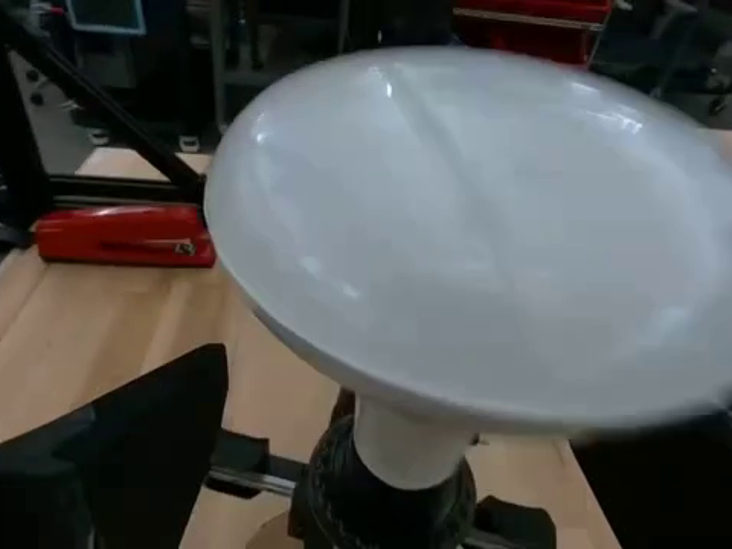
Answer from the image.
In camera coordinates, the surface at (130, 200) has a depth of 55.2 cm.
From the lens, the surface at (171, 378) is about 8.4 cm away.
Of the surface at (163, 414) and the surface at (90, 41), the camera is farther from the surface at (90, 41).
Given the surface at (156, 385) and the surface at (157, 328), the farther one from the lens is the surface at (157, 328).
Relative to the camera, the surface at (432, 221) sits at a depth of 7.6 cm.
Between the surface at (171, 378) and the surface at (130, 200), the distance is 53.3 cm.
